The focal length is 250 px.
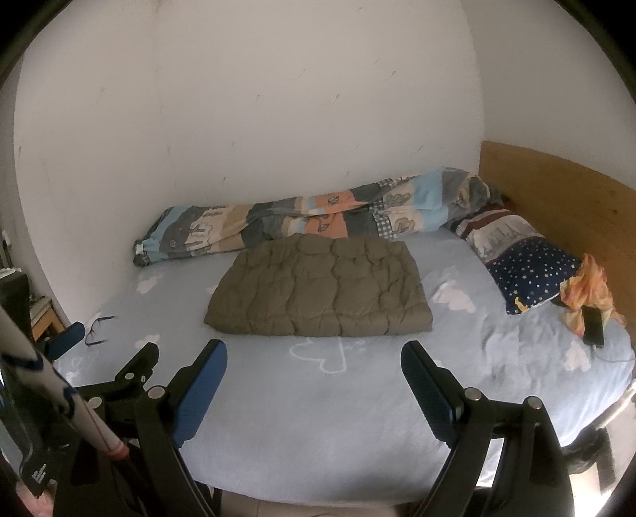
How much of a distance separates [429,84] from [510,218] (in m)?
0.880

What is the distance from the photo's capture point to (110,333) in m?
0.603

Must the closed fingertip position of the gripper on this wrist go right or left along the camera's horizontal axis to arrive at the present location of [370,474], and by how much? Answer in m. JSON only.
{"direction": "right", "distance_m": 0.086}

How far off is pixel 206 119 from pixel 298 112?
556mm

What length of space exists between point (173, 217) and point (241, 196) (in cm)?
44.5

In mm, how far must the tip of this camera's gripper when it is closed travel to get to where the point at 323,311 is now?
379

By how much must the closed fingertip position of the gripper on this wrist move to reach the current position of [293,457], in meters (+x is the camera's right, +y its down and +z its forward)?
(-0.033, 0.259, 0.185)

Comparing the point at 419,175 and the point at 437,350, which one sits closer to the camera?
the point at 437,350

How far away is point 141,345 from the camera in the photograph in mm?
560

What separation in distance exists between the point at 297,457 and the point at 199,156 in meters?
1.556

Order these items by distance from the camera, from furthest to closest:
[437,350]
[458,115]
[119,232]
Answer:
[458,115], [119,232], [437,350]

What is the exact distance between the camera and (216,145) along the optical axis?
1231 mm

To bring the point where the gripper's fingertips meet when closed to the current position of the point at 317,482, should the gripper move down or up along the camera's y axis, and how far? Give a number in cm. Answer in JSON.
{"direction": "down", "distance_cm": 28.2}

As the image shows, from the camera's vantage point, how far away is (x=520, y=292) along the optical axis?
20.59 inches

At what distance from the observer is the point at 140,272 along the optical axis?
989 millimetres

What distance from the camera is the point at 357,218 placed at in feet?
3.117

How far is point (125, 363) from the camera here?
0.499 metres

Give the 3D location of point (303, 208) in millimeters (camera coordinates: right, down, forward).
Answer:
(-46, -287, 1032)

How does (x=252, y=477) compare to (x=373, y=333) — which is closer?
(x=252, y=477)

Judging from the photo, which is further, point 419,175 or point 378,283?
point 419,175

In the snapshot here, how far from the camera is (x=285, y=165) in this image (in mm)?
1290

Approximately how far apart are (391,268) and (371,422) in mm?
384

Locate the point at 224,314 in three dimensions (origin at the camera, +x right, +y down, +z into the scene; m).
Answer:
(-0.212, 0.094, 0.552)

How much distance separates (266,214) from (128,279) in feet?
2.498

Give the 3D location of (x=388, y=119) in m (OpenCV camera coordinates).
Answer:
(0.413, -0.858, 1.105)

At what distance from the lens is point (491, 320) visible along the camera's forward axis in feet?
1.620

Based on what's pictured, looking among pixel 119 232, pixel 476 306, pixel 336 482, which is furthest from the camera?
pixel 119 232
